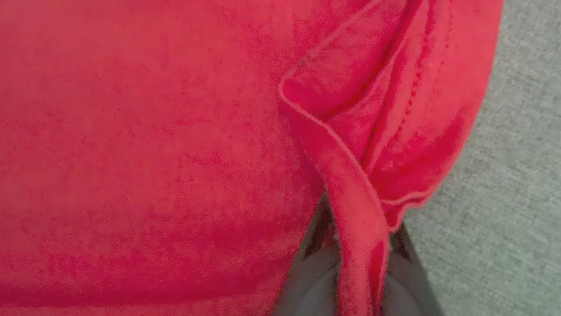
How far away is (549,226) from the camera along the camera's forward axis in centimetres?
9.7

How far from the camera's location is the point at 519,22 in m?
0.105

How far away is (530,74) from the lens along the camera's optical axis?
0.103m

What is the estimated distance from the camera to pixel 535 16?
0.344 ft

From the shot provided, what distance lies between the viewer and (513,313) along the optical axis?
0.095m

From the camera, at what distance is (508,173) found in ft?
0.327

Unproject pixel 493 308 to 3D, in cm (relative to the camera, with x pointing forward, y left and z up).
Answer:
(9.6, -5.2, -3.7)

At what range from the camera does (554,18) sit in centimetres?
10.4

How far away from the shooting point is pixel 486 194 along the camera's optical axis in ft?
0.327

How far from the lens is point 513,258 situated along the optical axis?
0.317 feet
